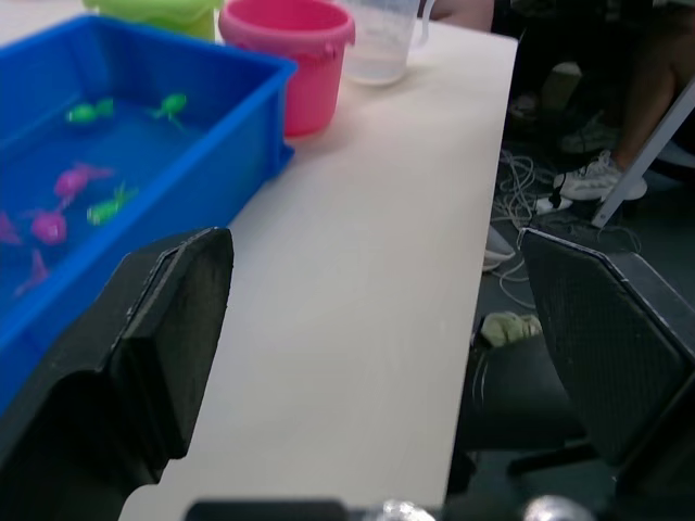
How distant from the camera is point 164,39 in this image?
0.324 m

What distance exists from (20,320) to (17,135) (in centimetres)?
21.7

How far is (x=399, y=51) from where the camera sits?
1.465 ft

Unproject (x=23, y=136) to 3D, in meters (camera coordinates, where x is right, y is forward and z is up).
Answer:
(-0.231, 0.299, 0.090)

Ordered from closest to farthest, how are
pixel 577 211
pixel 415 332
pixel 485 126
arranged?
pixel 415 332, pixel 485 126, pixel 577 211

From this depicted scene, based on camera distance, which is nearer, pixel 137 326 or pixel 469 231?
pixel 137 326

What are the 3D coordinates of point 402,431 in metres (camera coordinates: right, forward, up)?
(0.030, 0.216, -0.088)

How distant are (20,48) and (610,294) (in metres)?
0.376

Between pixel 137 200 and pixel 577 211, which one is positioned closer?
pixel 137 200

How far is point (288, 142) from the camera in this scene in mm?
374

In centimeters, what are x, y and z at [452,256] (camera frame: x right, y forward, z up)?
(7.6, 30.0, 0.3)

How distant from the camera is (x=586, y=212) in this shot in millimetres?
1319

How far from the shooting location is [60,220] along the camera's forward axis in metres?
0.262

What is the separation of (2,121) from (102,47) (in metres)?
0.104

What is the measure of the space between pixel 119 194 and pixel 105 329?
10.59 inches

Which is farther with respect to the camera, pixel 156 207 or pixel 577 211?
pixel 577 211

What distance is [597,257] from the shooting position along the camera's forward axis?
7.1cm

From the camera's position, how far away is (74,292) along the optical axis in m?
0.169

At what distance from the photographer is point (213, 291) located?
0.273 feet

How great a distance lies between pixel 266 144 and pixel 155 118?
0.119 metres

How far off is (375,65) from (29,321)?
0.404 metres

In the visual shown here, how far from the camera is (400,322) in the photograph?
0.253m

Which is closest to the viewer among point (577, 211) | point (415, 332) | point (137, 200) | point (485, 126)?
point (137, 200)
